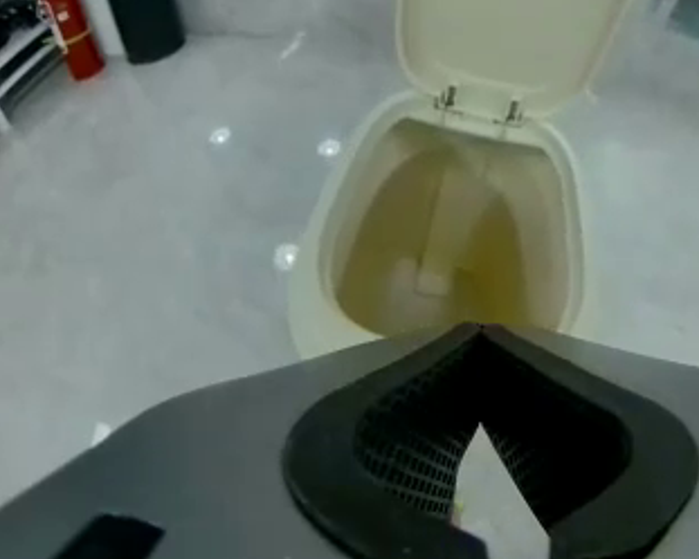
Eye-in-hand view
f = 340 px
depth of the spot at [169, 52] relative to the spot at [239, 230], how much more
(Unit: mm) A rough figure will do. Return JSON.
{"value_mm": 307}
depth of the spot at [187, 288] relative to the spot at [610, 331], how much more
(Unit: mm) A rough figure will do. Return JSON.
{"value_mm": 125}
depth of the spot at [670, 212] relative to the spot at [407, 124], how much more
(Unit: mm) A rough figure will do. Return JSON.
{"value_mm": 309}
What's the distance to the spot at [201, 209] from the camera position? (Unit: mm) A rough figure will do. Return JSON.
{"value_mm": 742}
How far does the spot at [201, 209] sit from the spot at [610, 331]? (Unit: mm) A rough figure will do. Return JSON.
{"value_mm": 860}
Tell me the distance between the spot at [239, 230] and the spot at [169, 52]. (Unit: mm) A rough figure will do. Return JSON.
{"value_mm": 828}
